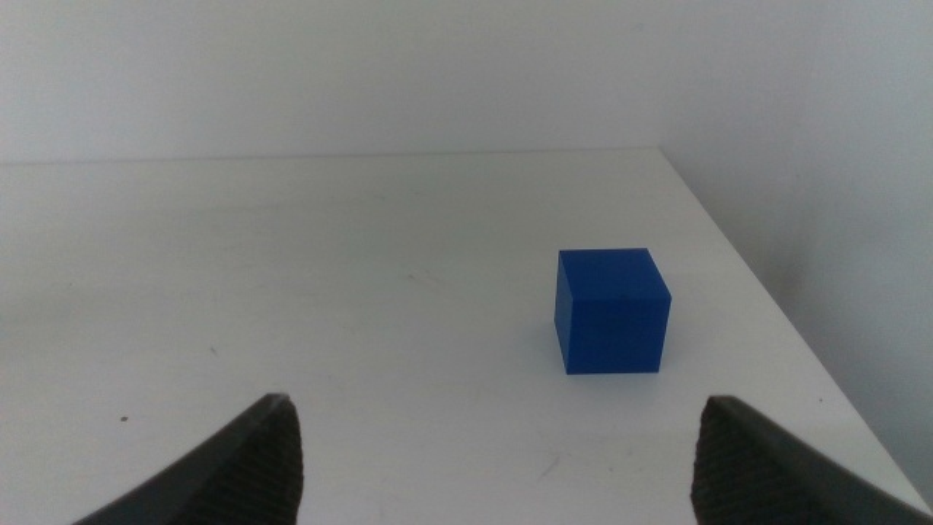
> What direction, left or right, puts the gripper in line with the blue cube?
right
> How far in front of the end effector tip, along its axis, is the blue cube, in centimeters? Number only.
21.3
